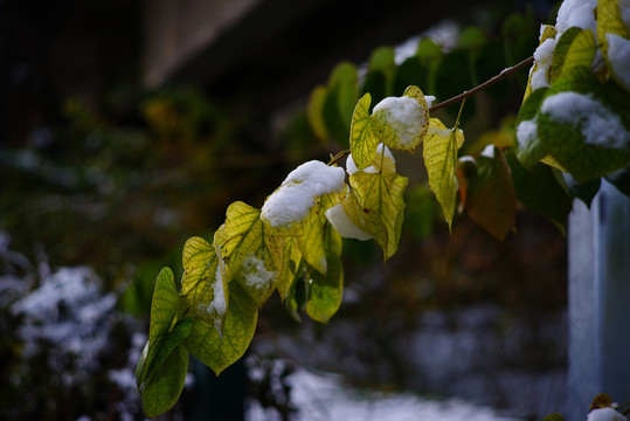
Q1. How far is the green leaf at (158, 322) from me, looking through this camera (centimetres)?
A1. Roughly 44.7 centimetres

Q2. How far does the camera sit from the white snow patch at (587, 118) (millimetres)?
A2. Roughly 393 millimetres

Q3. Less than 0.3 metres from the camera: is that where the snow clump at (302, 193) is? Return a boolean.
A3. False

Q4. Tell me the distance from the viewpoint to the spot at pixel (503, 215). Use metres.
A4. Roughly 0.590 metres

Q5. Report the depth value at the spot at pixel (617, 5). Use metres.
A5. Roughly 0.404 metres

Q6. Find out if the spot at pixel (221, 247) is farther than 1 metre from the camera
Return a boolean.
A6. False

